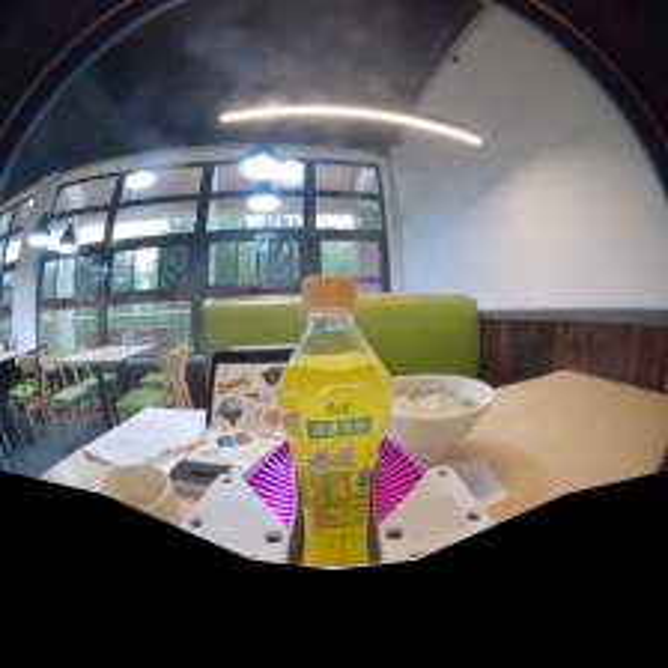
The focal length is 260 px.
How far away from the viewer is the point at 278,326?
1080mm

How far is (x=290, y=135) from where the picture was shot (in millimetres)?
2552

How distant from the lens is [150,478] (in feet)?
0.589

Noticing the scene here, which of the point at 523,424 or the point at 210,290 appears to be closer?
the point at 523,424

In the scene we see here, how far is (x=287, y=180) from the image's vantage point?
2.963 meters

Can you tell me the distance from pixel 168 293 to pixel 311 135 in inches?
105.36

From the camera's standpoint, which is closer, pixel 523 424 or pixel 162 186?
pixel 523 424

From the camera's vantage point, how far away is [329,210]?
123.03 inches

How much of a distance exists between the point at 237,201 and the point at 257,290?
1.222m

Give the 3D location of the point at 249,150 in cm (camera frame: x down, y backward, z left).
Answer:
(-234.7, -260.6, 111.8)

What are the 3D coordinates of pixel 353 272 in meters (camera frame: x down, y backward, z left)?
(-0.753, -3.227, -0.223)

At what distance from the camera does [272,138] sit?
2544 millimetres

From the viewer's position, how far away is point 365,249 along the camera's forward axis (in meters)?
3.241

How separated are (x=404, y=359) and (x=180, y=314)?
2.735 meters

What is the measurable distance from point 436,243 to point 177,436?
7.537 ft

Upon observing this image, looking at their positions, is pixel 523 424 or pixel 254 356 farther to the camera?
pixel 254 356

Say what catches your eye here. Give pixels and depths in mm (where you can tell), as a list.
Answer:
- yellow bottle (332,418)
- white bowl (433,407): 379 mm
- big tabletop (553,418)

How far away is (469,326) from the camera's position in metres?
1.184
